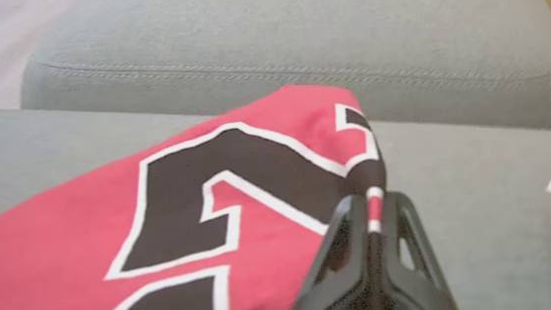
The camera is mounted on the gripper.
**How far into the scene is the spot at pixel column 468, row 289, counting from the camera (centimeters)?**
17.5 centimeters.

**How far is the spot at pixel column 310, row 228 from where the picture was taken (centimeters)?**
11.2 centimeters.

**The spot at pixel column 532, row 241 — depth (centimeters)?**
19.1 centimeters.

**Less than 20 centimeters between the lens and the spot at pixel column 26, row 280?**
Yes.

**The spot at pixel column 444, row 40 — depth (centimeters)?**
42.3 centimeters.

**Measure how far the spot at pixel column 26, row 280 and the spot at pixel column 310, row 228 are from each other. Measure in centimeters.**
7.0 centimeters.

